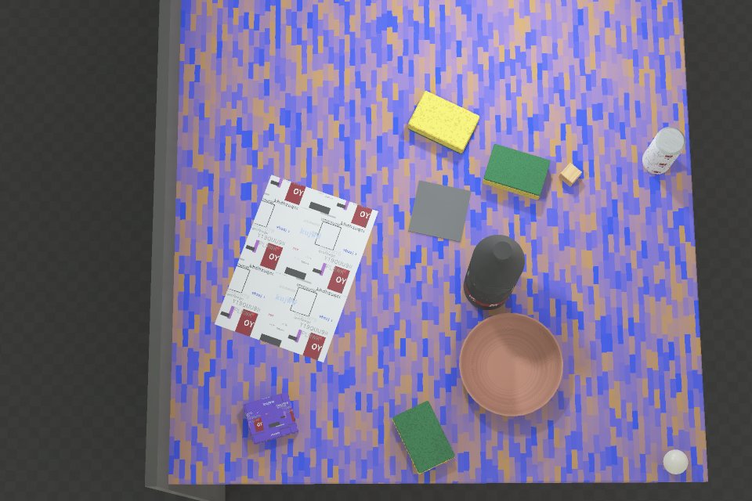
the sponge at (516, 171)–the can at (663, 150) distance = 0.3m
the tile at (439, 210) or the point at (404, 493) nearer camera = The tile at (439, 210)
the point at (265, 226)–the tile at (439, 210) distance = 0.3m
estimated depth of the can at (663, 150) = 2.4m
distance the point at (625, 158) to the point at (265, 241) = 0.7m
distance from camera to the point at (625, 158) = 2.6m
camera range to the sponge at (516, 171) = 2.5m
viewer distance to the point at (265, 226) = 2.5m
